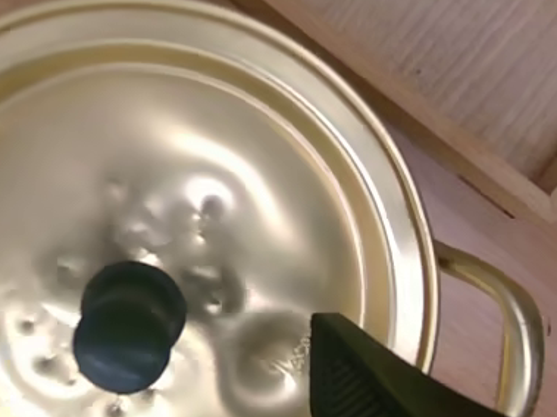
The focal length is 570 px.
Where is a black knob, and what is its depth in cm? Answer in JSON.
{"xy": [128, 325], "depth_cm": 13.0}
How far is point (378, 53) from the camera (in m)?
0.221
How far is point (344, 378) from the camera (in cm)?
9.7
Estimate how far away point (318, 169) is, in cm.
16.1
